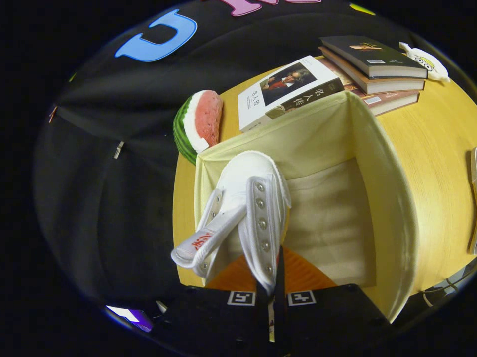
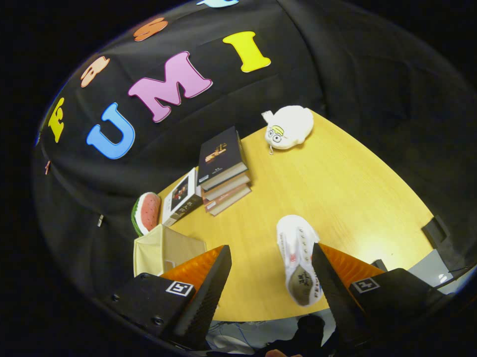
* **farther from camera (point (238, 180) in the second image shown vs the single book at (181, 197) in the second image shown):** the single book at (181, 197) in the second image shown
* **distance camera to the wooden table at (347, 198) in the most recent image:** 31.8 cm
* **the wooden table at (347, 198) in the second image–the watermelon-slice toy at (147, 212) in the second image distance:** 80.6 cm
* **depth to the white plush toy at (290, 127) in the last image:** 47.9 cm
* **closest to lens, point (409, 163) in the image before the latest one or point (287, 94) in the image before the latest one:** point (409, 163) in the image before the latest one
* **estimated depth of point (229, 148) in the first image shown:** 18.7 cm
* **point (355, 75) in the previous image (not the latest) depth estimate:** 18.8 cm
